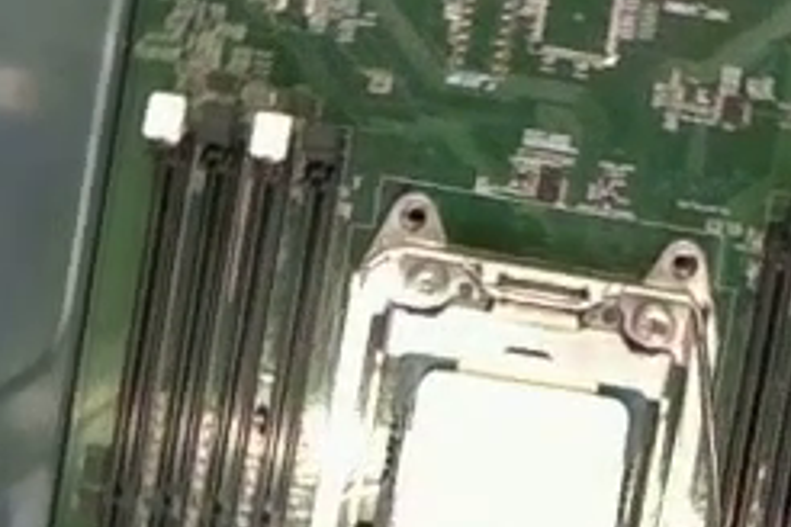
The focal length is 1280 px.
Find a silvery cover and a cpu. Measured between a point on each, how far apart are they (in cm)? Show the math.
Silvery cover: pixel (541, 306), depth ≈ 25.6 cm
Cpu: pixel (509, 473), depth ≈ 25.5 cm
Offset in the image plane ≈ 3.4 cm
Depth offset = 25.6 − 25.5 = 0.1 cm
Straight-line distance = √(offset in the image plane² + depth offset²) = √(3.4² + 0.1²) = 3.4 cm
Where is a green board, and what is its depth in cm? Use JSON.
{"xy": [586, 8], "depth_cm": 25.9}
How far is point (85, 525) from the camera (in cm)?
26.2
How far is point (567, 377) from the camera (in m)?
0.26
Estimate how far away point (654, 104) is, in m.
0.26
